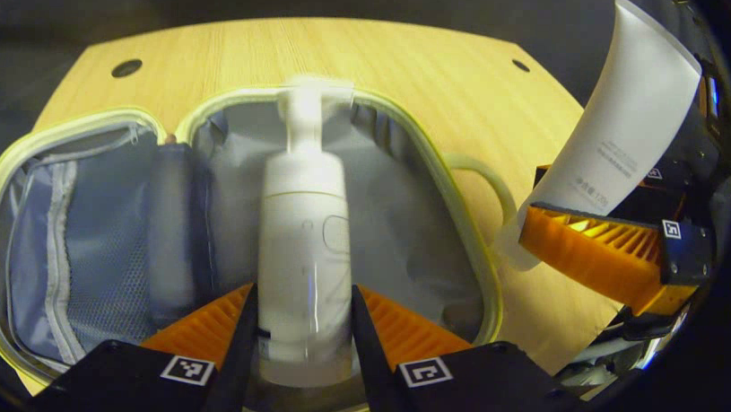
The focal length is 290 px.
Input: Pixel (485, 269) closer than the loop handle at (487, 183)?
Output: yes
Input: Of pixel (430, 344) and the pump bottle at (302, 241), which lies nearer to the camera?
Output: pixel (430, 344)
Input: Which one's further back, pixel (386, 311) or pixel (242, 275)?
Output: pixel (242, 275)
Input: How far is it from the loop handle at (487, 183) over to the pump bottle at (302, 241)? No need to be exact. Write numbers in words.
Output: two hundred ninety-seven millimetres
Input: Need depth of pixel (191, 289) from the camera. No need to be exact. Write numbers in words.
Output: one hundred fifty-two millimetres
